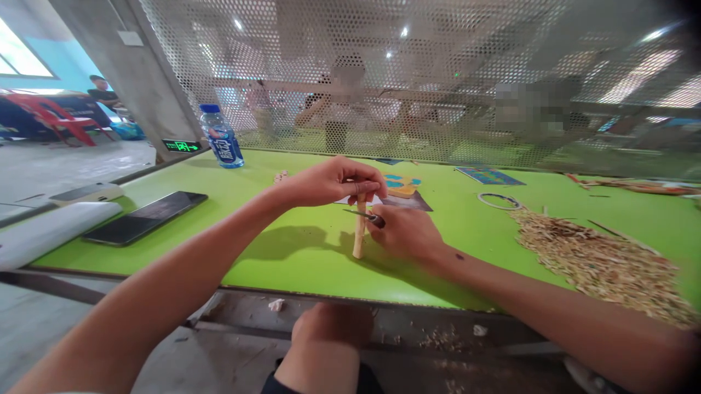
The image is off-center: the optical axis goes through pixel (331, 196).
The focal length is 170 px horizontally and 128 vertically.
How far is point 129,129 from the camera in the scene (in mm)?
4152

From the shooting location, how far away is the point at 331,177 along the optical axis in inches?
7.13

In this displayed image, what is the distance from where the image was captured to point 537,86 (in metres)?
1.74

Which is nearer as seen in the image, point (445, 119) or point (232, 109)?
point (232, 109)

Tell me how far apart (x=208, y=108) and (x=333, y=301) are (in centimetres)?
60.7

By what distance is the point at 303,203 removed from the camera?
182 millimetres

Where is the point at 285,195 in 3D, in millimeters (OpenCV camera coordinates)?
(-47, -2, 177)

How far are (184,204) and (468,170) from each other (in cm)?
90.5

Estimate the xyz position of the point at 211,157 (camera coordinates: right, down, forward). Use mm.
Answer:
(-440, -194, 640)

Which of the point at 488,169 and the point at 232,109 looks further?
the point at 488,169

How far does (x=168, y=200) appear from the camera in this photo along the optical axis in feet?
1.20

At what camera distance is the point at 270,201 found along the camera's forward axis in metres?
0.18

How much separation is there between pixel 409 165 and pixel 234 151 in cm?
60.8

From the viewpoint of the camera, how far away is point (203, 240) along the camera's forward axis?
0.548 ft

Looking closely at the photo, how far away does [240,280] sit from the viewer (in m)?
0.25

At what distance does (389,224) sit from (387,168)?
1.535ft

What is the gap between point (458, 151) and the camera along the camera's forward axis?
0.75 meters

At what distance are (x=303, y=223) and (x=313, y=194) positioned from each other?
0.18m

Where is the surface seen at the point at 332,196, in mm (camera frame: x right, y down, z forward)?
(1, -1, 179)

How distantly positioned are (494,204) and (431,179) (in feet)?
0.60
